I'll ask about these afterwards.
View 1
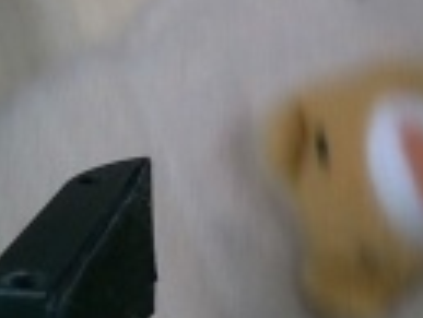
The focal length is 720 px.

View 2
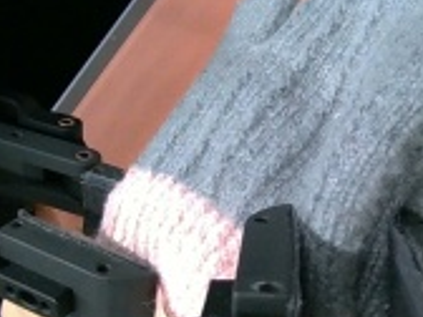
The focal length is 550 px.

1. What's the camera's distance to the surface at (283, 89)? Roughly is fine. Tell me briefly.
Around 0.13 metres.
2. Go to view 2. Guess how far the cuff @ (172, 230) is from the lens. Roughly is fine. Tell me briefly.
Close to 0.12 metres.
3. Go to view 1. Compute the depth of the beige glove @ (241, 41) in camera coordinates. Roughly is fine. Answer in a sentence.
I'd say 0.16 metres.
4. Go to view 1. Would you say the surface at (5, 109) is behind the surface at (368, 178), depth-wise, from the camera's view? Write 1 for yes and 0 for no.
1
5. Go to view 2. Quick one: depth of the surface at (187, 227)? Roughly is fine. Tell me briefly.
Estimated at 0.12 metres.
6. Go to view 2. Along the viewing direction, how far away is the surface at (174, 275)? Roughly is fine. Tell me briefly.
Maybe 0.13 metres.
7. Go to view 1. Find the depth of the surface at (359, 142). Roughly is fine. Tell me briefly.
Roughly 0.12 metres from the viewpoint.
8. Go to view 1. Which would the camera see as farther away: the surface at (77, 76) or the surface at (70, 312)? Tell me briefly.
The surface at (77, 76), by depth.
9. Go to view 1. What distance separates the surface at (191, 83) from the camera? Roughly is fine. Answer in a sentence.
I'd estimate 0.16 metres.
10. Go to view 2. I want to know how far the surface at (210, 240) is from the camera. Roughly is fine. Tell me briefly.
Roughly 0.12 metres from the viewpoint.
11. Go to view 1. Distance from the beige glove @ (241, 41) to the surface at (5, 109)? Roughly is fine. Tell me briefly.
0.06 metres
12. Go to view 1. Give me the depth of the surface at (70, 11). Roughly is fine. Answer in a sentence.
Its depth is about 0.20 metres.
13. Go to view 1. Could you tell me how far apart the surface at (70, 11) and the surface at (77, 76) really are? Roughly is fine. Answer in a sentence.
I'd say 0.04 metres.
